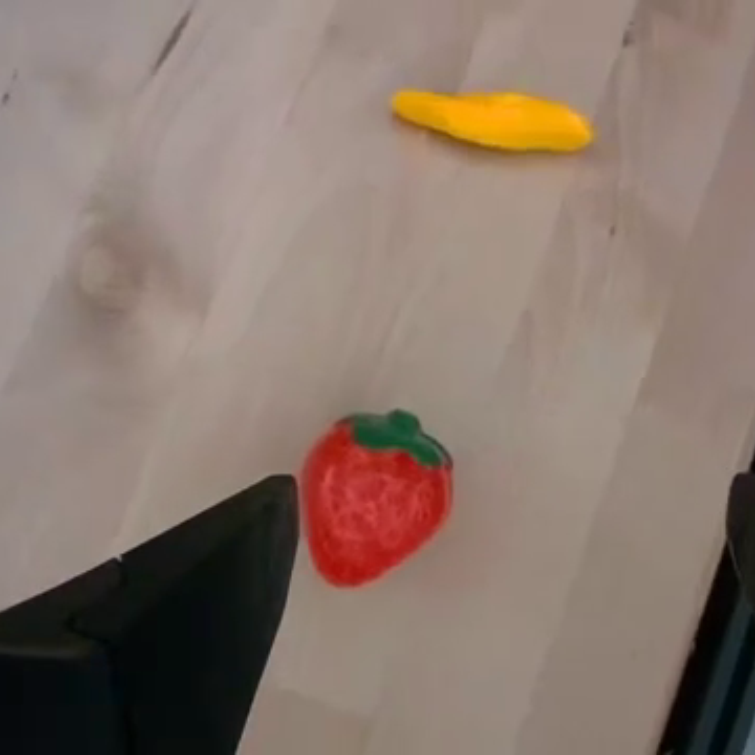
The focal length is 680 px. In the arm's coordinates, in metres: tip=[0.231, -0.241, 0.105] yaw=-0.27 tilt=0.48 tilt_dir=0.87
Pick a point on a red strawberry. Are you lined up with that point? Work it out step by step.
Red strawberry: at (374, 498)
Where the gripper would land: (415, 482)
Error right in the image ≈ -0.011 m
Error up in the image ≈ -0.004 m
Image right, in the arm's axes = (cos(yaw), sin(yaw)) = (cos(-0.27), sin(-0.27)) = (0.964, -0.267)
Image up, in the arm's axes = (-sin(yaw), cos(yaw)) = (0.267, 0.964)
Move = error right × image right + error up × image up = -0.011 × (0.964, -0.267) + (-0.004) × (0.267, 0.964) = (-0.012, -0.001) m
Target = tip + move = (0.231, -0.241) + (-0.012, -0.001) = (0.219, -0.242) m
Length of the move = √((-0.012)² + (-0.001)²) = 0.012 m
Lined up (within 0.02 m)? 0.012 < 0.02, so yes
